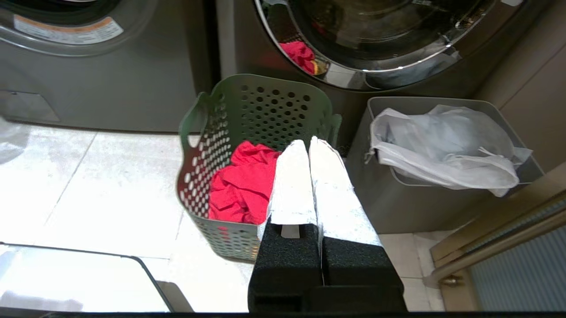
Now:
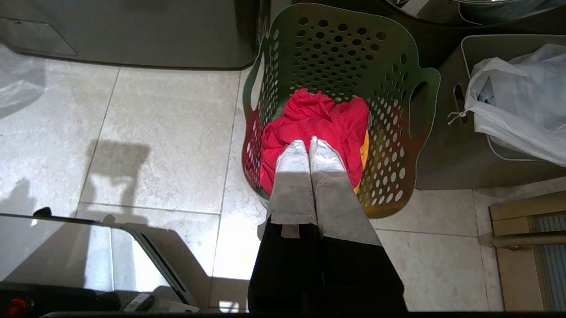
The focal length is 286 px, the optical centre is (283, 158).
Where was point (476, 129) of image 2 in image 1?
[380, 161]
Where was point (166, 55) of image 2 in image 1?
[138, 121]
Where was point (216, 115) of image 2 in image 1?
[177, 170]
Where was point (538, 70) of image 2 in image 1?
[425, 118]
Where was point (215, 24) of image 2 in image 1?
[178, 94]
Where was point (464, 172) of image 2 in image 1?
[387, 206]
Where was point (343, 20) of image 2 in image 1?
[275, 86]
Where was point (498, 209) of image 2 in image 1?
[437, 250]
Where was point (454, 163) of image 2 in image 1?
[377, 198]
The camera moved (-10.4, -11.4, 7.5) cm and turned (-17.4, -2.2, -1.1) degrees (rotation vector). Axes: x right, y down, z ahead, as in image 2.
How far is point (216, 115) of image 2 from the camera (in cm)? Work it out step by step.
Same point in image 1: (177, 170)
Lens distortion: small
Corrected for the turn = (177, 170) rotated by (17.4, 2.2, 1.1) degrees = (187, 80)
Disparity in y = 80 - 115 = -35 px
Pixels from centre = 80 - 158 = -78 px
Depth = (focal length · move down - pixels from centre · move ahead) / disparity = (286 · (-11.4) - (-78) · 7.5) / (-35) = (-3260.4 - (-585)) / (-35) = -2675.4 / (-35) = 76.4 cm
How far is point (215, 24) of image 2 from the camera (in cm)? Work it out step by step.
Same point in image 1: (178, 94)
Lens distortion: small
Corrected for the turn = (178, 94) rotated by (17.4, 2.2, 1.1) degrees = (180, -8)
Disparity in x = 180 - 215 = -35 px
Pixels from centre = 180 - 283 = -103 px
Depth = (focal length · move right - pixels from centre · move ahead) / disparity = (286 · (-10.4) - (-103) · 7.5) / (-35) = (-2974.4 - (-772.5)) / (-35) = -2201.9 / (-35) = 62.9 cm
